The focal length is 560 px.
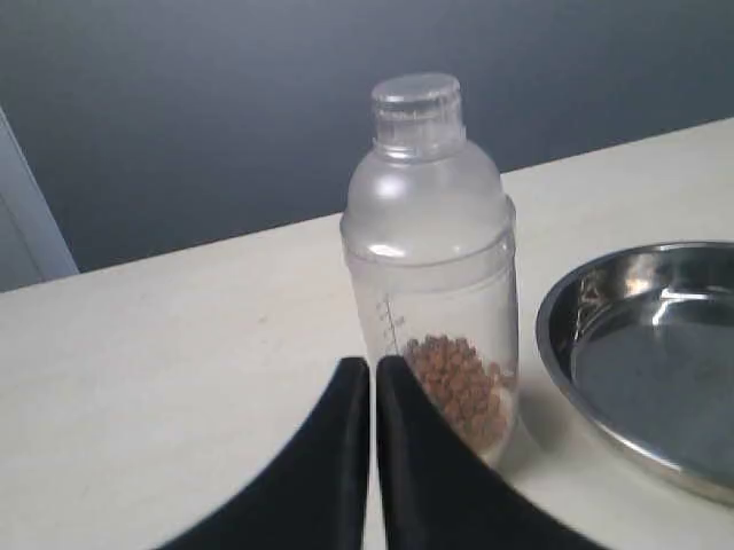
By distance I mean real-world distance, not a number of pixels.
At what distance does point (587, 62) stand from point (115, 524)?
96.8 centimetres

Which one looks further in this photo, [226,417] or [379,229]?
[226,417]

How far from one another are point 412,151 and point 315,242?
1.345 ft

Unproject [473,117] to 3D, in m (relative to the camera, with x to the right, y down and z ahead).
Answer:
(0.191, -0.234, 1.001)

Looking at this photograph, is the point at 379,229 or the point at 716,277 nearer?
the point at 379,229

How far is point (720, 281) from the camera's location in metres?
0.429

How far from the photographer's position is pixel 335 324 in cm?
50.2

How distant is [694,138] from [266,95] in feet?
2.073

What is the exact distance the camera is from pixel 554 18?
945 millimetres

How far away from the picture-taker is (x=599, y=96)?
1.017 meters

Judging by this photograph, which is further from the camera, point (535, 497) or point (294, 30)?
point (294, 30)

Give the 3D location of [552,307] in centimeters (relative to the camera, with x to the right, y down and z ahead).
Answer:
(13.5, 4.2, 41.0)

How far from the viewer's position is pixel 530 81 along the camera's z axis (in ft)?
3.237

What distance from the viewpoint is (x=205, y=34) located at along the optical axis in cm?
88.6

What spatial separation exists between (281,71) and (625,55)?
0.593 meters

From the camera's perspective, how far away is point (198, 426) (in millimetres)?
414

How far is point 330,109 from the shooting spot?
0.961 meters
